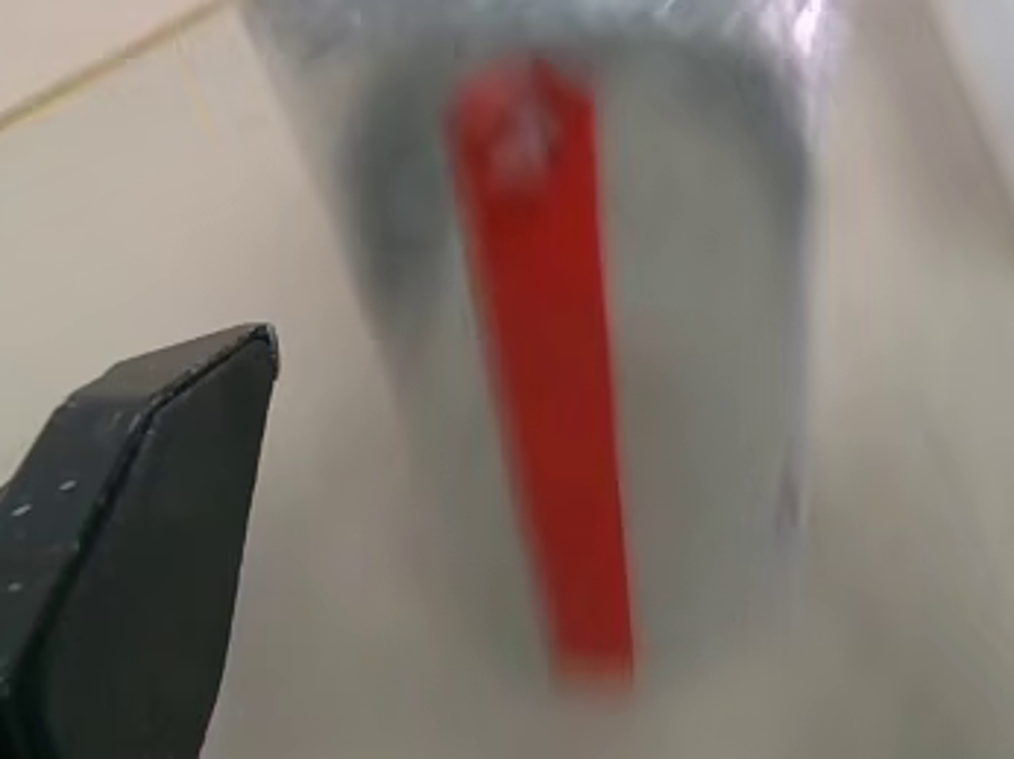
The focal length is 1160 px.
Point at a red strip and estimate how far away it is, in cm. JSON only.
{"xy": [543, 367], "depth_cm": 9.7}
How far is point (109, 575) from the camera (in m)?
0.066
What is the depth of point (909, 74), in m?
0.207
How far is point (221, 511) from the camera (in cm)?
8.5
